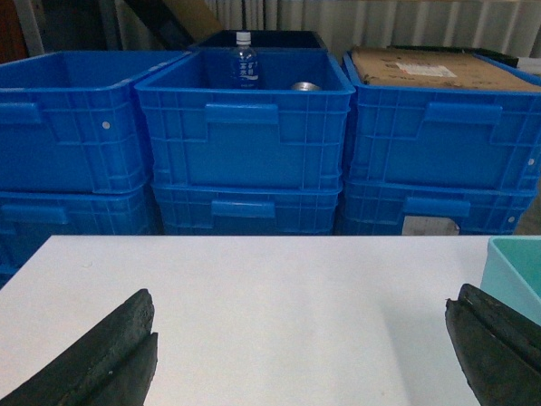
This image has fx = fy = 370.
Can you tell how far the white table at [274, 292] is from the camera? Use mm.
That's 465mm.
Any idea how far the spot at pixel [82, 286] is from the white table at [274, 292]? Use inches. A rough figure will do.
They're about 10in apart.
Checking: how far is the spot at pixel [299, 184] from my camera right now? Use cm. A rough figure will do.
Its depth is about 59cm.
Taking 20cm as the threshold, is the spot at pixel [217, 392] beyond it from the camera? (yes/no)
yes
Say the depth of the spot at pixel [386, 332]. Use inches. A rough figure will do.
Around 16in.
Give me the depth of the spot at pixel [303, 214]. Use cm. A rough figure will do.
I'd say 61cm.
